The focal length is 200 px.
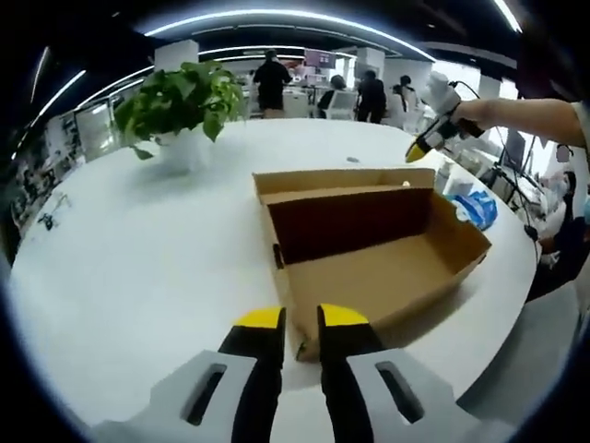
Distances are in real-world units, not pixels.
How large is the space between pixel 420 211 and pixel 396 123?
3.181 m

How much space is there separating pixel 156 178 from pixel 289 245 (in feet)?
1.498

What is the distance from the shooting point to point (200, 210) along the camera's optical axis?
336 millimetres

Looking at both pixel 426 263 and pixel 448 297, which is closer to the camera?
pixel 448 297

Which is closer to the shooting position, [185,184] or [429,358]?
[429,358]

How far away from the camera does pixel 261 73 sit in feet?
6.663

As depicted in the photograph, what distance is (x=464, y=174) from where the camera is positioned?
640 millimetres

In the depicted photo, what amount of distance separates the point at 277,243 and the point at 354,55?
6876 mm

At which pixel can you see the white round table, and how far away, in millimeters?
[138, 249], 247 millimeters

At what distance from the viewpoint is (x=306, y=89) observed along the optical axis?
2.869 meters

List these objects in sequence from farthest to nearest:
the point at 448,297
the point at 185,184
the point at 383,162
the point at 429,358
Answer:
1. the point at 383,162
2. the point at 185,184
3. the point at 448,297
4. the point at 429,358

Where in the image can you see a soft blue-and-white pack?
[475,209]

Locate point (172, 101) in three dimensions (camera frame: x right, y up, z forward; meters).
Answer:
(-0.267, 0.245, 0.280)

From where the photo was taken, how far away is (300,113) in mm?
2751

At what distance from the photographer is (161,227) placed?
292 mm

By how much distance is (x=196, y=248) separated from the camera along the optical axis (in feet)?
0.878

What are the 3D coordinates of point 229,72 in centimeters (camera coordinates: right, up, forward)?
(-20.0, 40.3, 39.3)

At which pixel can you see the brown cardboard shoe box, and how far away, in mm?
[369, 268], 262 mm

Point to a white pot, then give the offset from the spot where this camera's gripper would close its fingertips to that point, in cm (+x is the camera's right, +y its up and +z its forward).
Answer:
(184, 153), offset (-29.6, 21.9, 28.7)

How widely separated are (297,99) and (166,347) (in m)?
3.167

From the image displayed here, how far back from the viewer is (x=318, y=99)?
2.808 metres
